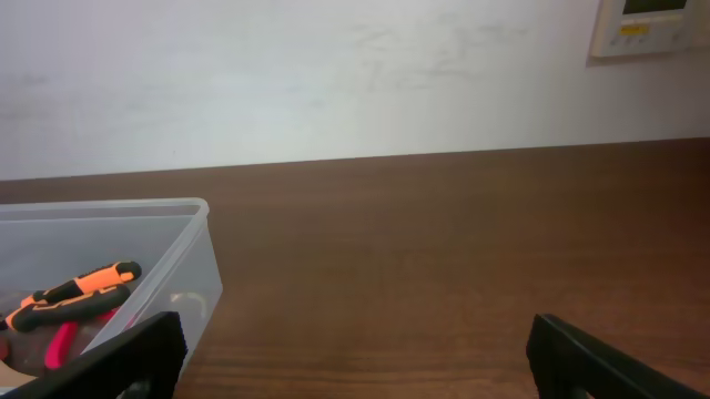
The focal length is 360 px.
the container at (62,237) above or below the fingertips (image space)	above
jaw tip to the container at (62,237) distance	38.7 cm
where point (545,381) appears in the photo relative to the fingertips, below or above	below
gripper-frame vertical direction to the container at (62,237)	down
